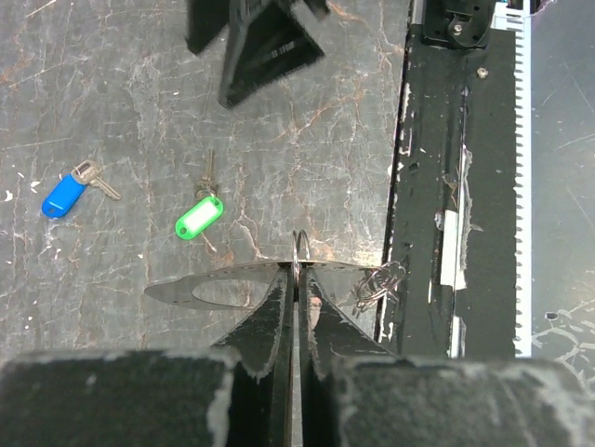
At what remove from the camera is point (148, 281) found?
35.0 cm

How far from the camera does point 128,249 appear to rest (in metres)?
0.359

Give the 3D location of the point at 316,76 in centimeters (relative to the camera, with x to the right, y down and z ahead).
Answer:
(2.0, -15.1, 41.3)

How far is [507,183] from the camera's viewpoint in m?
0.376

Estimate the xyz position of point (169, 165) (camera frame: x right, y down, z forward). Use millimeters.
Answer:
(-122, -55, 384)

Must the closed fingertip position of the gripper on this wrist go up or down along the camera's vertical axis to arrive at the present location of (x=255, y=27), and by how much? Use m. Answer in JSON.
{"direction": "up", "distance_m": 0.133}

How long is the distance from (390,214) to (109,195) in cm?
26.2

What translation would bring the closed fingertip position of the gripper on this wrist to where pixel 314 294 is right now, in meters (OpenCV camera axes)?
(0.005, 0.001, -0.035)

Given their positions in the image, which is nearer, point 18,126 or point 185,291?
point 185,291

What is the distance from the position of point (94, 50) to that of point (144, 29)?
0.187 feet

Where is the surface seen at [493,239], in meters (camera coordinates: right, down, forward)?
(0.177, 0.015, 0.359)

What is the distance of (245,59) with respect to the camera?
0.249 m

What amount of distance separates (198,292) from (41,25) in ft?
1.128

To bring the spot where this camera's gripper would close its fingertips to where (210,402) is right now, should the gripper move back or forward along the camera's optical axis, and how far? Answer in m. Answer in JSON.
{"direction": "back", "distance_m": 0.118}

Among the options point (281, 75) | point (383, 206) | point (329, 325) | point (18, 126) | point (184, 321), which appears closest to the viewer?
point (329, 325)

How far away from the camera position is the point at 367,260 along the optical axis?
357mm

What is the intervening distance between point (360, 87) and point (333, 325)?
36.2 centimetres

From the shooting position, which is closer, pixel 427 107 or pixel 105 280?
pixel 105 280

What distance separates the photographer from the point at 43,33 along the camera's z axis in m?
0.430

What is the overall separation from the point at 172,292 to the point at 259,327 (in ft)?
0.913

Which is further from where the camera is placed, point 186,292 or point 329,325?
point 186,292

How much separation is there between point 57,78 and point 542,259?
503 mm

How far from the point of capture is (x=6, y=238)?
36.2 cm

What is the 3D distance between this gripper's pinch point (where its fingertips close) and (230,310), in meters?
0.210

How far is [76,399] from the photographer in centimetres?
3.1

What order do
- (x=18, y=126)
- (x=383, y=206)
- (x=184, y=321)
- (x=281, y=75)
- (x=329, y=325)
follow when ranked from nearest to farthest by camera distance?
(x=329, y=325) → (x=281, y=75) → (x=184, y=321) → (x=383, y=206) → (x=18, y=126)

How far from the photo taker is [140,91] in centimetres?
40.8
